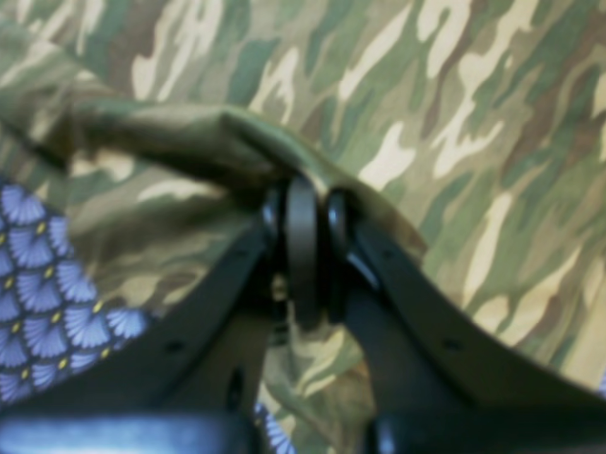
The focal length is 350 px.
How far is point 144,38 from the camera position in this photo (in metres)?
0.204

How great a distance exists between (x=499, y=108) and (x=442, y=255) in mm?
75

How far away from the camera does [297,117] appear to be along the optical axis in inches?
7.03

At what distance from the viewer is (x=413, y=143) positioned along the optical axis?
0.165m

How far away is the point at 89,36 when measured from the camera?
21.2 centimetres

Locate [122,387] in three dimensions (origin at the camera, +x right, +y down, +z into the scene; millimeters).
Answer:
(-26, 23, 50)

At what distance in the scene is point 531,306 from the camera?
16.4 cm

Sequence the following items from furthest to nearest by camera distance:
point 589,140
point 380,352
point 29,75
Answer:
point 29,75 > point 589,140 > point 380,352

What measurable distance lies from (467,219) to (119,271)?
173 mm

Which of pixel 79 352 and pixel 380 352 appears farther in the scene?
pixel 79 352

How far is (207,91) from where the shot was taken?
0.633ft

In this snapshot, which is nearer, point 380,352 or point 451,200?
point 380,352

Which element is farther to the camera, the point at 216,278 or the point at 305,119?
the point at 305,119

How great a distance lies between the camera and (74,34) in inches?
8.42

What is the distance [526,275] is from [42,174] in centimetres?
27.7

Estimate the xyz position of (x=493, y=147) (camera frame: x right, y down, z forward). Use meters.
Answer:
(0.089, -0.037, 0.158)

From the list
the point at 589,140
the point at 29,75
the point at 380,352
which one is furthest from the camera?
the point at 29,75

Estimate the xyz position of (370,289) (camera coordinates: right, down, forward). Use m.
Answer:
(0.016, 0.014, 0.079)

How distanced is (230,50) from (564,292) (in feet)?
0.688

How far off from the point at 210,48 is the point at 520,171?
17.2 centimetres

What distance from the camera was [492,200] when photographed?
158 millimetres

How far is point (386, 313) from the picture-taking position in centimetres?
7.1

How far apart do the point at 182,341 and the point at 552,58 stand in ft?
0.643
